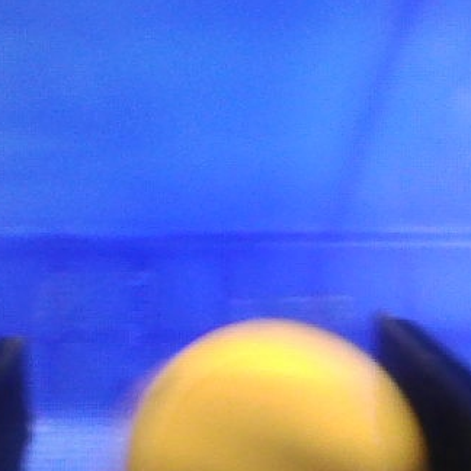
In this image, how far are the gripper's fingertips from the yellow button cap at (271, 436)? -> Roughly 1.1in.
